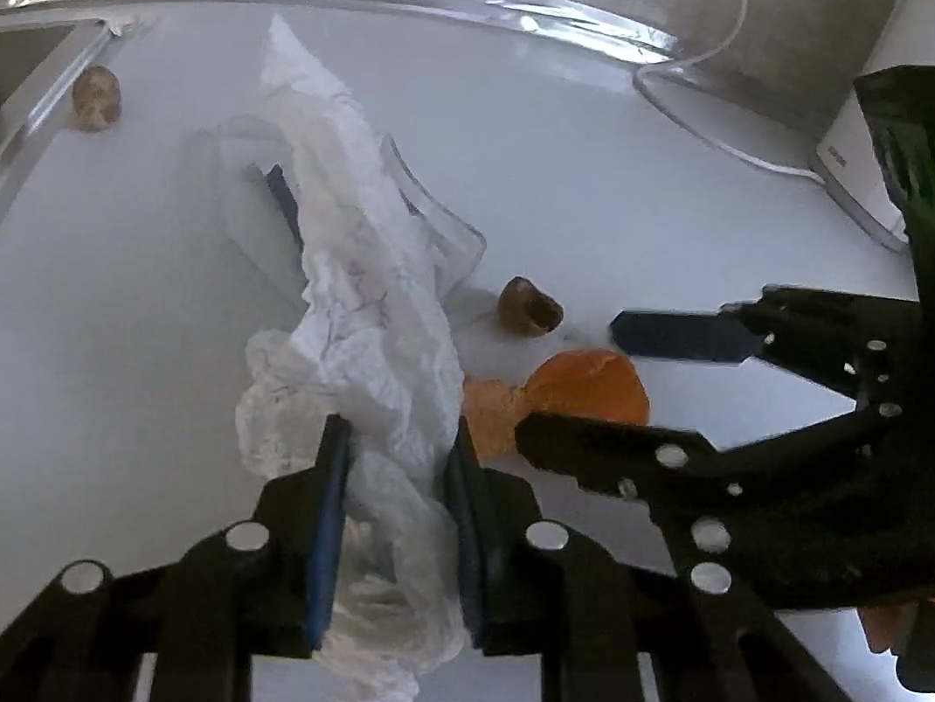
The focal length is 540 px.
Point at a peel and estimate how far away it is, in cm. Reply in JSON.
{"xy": [587, 392], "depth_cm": 14.9}
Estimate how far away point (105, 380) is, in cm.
15.3
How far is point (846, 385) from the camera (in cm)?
12.0
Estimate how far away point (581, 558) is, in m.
0.072
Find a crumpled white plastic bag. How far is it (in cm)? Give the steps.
Pixel: (367, 283)
Endpoints: (248, 367), (458, 363)
Apparent size = √((458 - 248)² + (367 - 363)²) = 210 px
True size ≈ 5.0 cm
Depth = focal length · true size / apparent size = 540 · 5.0 / 210 = 12.9 cm
